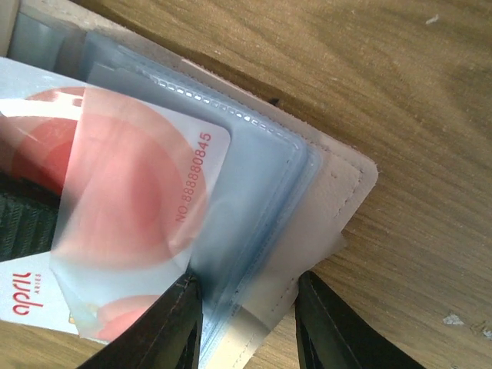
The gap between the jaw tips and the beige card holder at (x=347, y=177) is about 4.7 centimetres.
